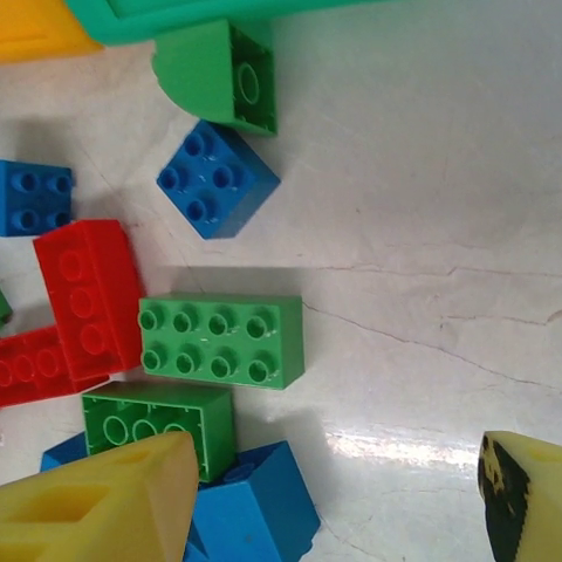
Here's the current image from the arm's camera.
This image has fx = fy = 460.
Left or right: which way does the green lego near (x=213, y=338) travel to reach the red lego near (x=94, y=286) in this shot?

left

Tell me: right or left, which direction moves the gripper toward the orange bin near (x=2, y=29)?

left

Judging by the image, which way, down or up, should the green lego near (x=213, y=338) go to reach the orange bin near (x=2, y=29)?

up

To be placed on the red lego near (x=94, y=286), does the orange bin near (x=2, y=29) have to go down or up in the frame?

down

